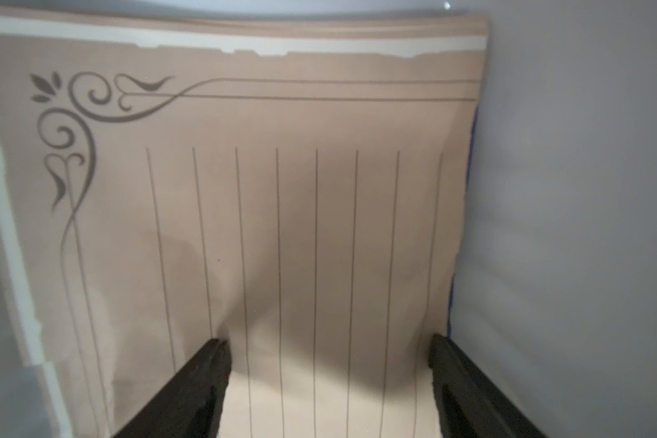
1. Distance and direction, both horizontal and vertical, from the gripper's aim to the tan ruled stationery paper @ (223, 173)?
3.3cm left and 5.6cm up
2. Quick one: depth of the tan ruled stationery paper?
8.4cm
